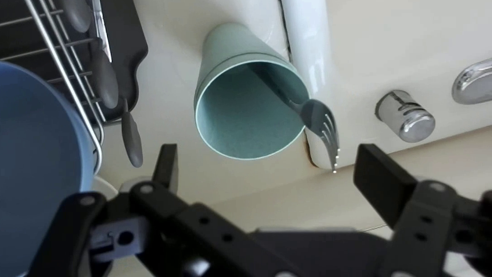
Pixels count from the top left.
How far is the dish rack at (43,33) from me, looking through this camera?

Looking through the camera, the dish rack at (43,33) is about 22.9 centimetres away.

How far is the chrome cap at (406,119) from me, looking through this camera?

Looking through the camera, the chrome cap at (406,119) is about 37.2 centimetres away.

How far is the pale bluish cup at (250,119) from me, looking through this camera?

Looking through the camera, the pale bluish cup at (250,119) is about 30.2 centimetres away.

